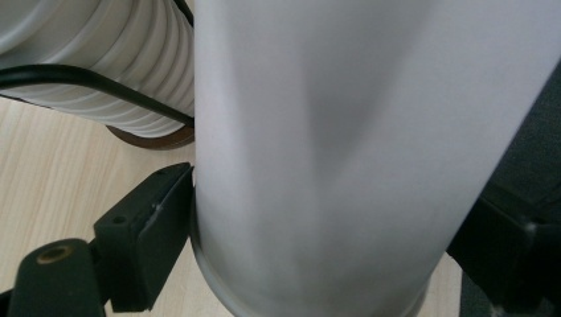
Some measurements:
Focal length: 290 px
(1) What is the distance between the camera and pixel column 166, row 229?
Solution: 70 mm
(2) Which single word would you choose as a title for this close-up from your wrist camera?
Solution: Cylinder
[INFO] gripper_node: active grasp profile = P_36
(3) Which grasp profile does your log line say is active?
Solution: Profile P_36
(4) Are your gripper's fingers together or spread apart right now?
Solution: They are spread apart, one on each side of the smooth pale object.
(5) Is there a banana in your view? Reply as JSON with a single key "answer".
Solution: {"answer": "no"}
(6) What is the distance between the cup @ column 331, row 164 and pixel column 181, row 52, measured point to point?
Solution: 145 mm
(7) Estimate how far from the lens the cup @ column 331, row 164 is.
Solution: 47 mm
